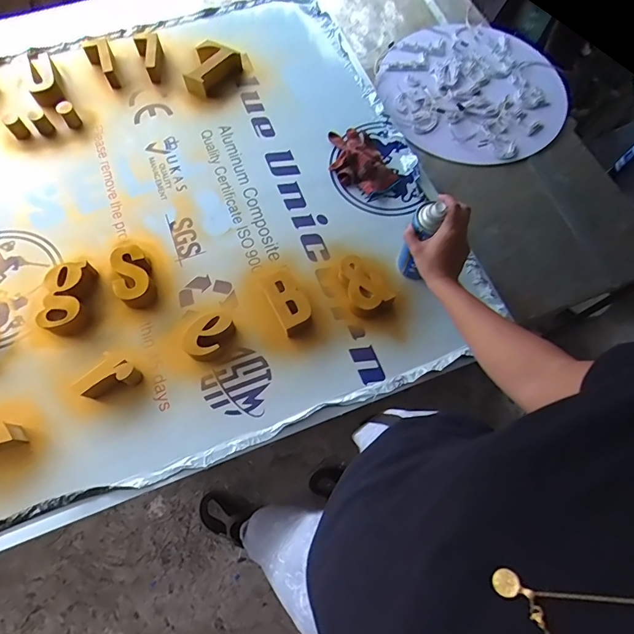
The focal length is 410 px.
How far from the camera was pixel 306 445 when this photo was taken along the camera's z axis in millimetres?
1429

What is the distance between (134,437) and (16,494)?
0.623 ft

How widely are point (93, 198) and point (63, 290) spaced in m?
0.243

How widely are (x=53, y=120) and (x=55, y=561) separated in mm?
1301

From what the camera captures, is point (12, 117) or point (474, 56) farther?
point (474, 56)

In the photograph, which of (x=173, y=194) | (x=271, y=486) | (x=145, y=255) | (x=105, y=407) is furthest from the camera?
(x=271, y=486)

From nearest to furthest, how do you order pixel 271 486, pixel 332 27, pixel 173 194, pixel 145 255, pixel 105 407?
pixel 105 407
pixel 145 255
pixel 173 194
pixel 332 27
pixel 271 486

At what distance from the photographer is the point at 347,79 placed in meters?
1.063

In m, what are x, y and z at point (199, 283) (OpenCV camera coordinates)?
(-0.228, -0.065, 0.793)

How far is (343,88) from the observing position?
107.4 cm

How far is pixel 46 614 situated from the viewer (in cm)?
125.7

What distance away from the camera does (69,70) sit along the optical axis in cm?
101.8

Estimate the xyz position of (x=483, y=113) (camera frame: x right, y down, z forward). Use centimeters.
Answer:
(42.3, -51.5, 104.1)

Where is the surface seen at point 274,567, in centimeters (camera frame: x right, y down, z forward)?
(-7.0, 41.0, 66.9)

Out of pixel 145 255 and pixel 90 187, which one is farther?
pixel 90 187

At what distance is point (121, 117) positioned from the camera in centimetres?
96.5

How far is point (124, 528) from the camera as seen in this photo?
133.0 centimetres

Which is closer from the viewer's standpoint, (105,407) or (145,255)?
(105,407)

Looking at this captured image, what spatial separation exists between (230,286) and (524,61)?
105.5 cm

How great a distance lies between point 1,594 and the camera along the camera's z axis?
1.273 metres

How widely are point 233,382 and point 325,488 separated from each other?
78.5cm

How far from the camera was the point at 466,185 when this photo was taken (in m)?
0.966

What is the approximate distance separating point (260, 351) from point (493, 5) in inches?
98.30
